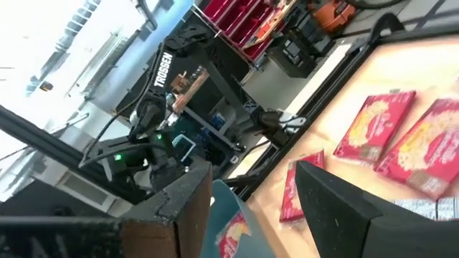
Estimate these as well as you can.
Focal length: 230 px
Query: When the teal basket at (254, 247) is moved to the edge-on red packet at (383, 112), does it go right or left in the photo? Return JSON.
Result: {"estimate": "right"}
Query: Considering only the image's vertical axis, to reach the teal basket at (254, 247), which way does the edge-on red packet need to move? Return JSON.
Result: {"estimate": "down"}
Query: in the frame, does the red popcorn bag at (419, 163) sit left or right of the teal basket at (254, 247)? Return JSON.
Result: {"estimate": "right"}
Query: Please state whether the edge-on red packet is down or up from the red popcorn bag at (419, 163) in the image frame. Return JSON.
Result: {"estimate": "up"}
